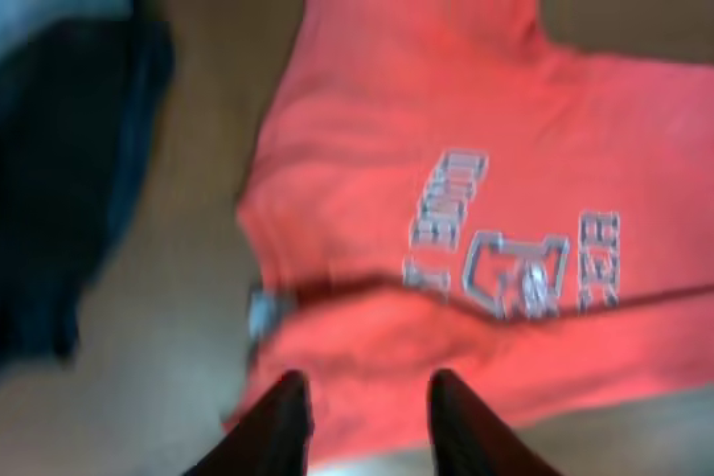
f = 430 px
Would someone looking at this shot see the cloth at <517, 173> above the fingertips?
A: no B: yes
B
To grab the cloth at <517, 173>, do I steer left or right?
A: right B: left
A
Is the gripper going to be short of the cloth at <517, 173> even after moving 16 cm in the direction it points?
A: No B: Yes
B
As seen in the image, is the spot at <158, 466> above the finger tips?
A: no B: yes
A
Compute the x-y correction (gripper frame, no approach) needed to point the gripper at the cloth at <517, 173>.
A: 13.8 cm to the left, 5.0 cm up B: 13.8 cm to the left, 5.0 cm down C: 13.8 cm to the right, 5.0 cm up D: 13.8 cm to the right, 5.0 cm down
D
